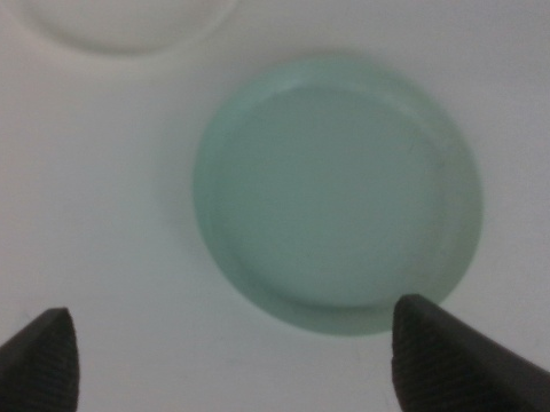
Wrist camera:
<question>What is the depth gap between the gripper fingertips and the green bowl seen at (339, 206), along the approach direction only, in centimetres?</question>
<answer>about 22.4 cm</answer>
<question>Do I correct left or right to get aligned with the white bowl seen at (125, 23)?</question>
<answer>left</answer>
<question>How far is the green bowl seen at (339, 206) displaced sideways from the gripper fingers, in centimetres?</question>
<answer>right 7.5 cm</answer>
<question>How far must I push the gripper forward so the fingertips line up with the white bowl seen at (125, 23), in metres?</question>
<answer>about 0.296 m</answer>
